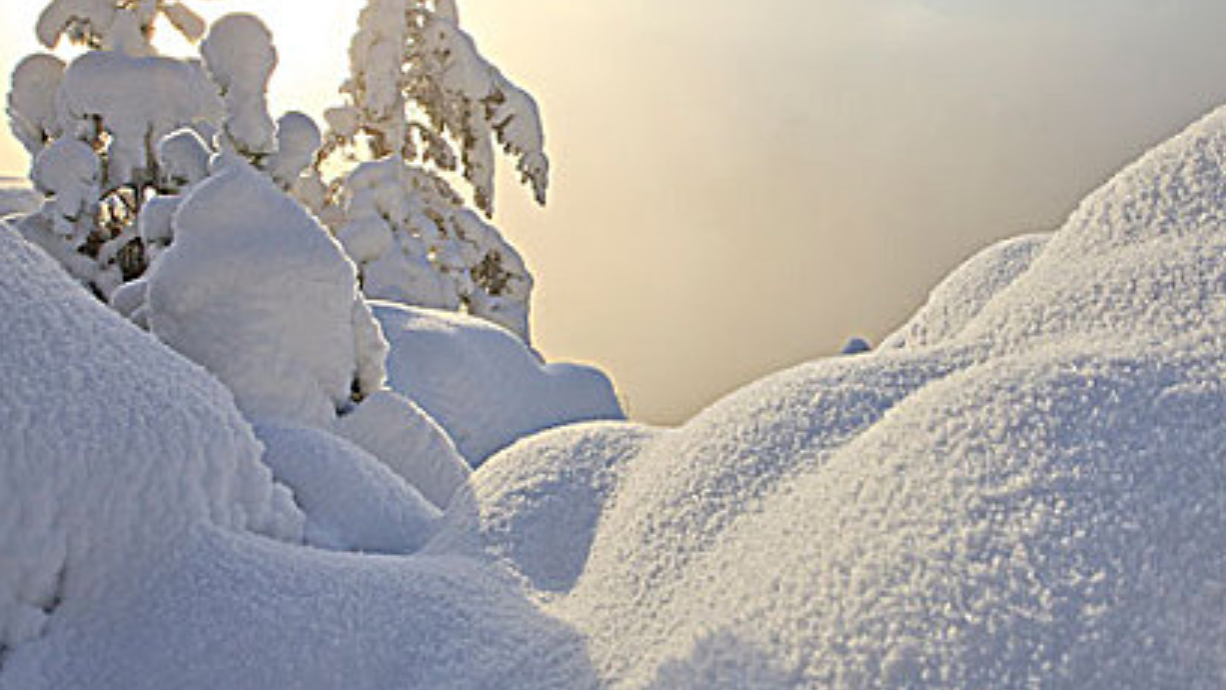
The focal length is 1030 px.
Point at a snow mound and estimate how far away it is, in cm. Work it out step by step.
Pixel: (265, 301)
Edge pixels: (187, 196), (343, 409)
Size in pixels = sqrt((343 - 187)^2 + (409 - 196)^2) = 264 px
Actual size: about 120.0 cm
Distance = focal length * actual size / size in pixels = 1030 * 120.0 / 264 = 468.2 cm
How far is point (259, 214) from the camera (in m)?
4.729
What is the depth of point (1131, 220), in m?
2.789
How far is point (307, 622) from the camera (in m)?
2.666
